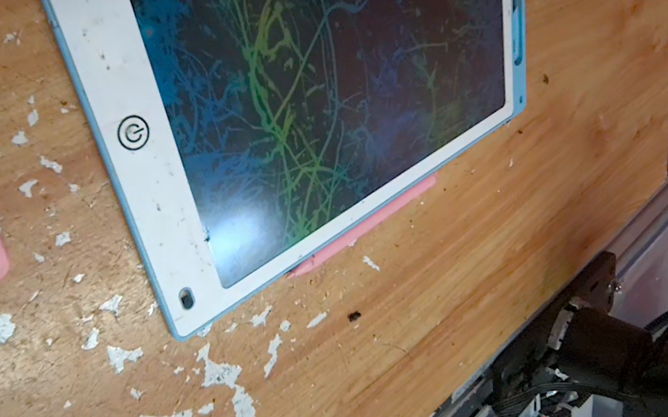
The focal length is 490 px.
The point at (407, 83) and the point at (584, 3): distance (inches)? 8in
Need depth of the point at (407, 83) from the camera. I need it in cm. 28cm
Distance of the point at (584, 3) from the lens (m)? 0.40m
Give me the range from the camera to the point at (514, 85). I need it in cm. 36cm
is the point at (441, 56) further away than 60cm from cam no
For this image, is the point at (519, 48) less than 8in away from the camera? no
